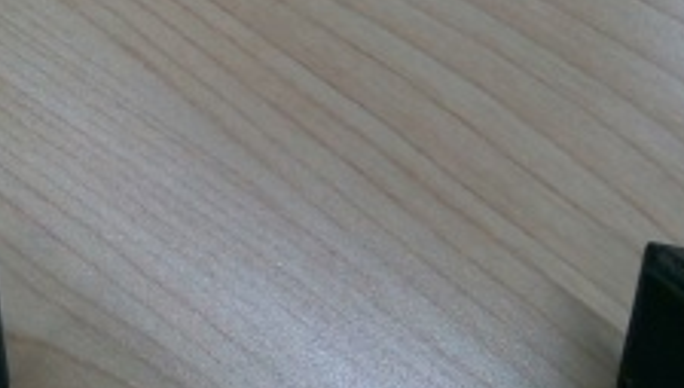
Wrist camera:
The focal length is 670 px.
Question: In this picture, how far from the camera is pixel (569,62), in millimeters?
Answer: 134 mm

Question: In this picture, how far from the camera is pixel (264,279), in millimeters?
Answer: 105 mm

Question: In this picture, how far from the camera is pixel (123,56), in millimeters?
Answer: 125 mm

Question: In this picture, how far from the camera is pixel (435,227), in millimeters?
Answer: 113 mm

